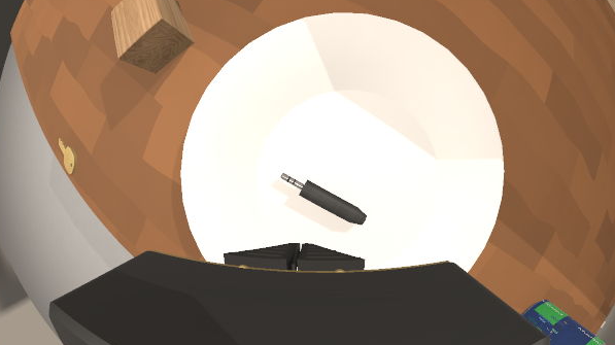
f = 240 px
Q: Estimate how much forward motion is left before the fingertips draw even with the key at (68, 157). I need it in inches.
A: 0.7 inches
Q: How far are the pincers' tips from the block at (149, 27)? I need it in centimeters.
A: 15.4 centimeters
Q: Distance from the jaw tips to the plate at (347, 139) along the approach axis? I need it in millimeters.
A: 13 millimeters
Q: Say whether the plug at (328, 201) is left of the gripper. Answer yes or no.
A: no
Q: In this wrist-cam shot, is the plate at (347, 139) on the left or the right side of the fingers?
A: right
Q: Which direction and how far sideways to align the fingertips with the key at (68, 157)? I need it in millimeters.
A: 244 millimeters to the left
